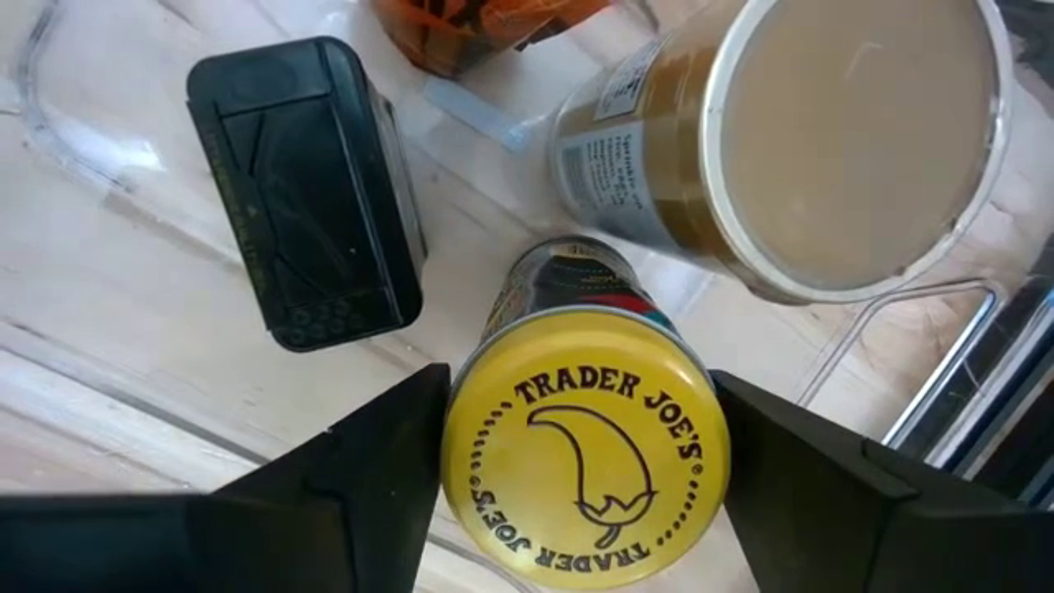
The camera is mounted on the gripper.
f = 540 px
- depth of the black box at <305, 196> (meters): 0.101
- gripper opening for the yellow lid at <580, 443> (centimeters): 4.7
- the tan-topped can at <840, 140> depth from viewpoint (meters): 0.086
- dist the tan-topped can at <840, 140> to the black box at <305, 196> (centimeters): 9.4
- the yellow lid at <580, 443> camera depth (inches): 3.3
